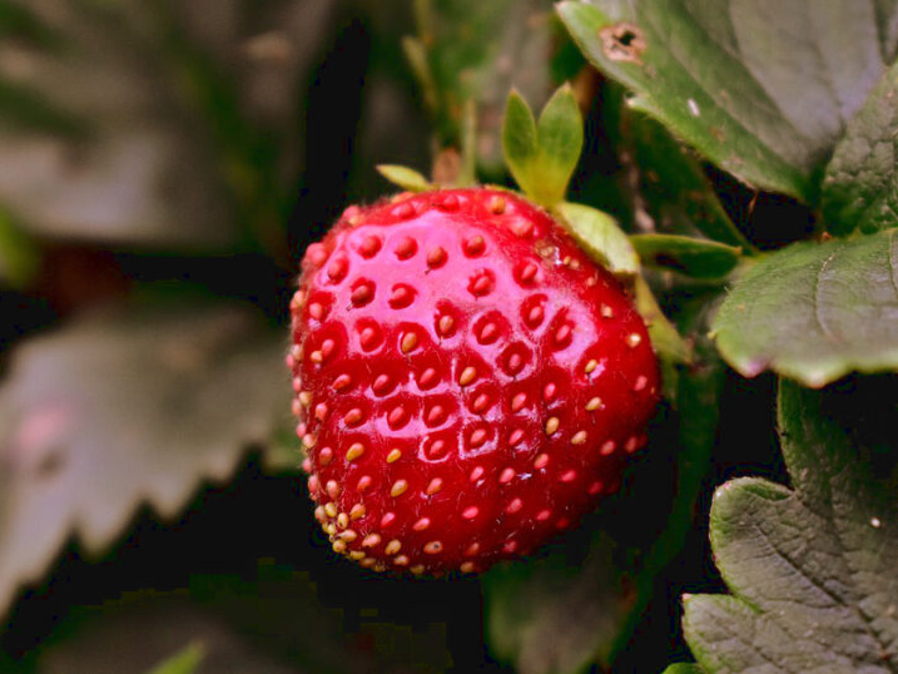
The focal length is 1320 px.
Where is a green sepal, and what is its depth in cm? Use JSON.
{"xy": [544, 145], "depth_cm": 9.9}
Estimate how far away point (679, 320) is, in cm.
10.3
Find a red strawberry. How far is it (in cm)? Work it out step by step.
Location: (460, 381)
Edges: (456, 566), (471, 189)
Size in pixels = √((471 − 456)² + (566 − 189)²) = 377 px
True size ≈ 2.8 cm
Distance = focal length × true size ÷ size in pixels = 1320 × 2.8 ÷ 377 = 9.8 cm
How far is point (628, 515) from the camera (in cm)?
10.4
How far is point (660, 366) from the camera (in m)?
0.10
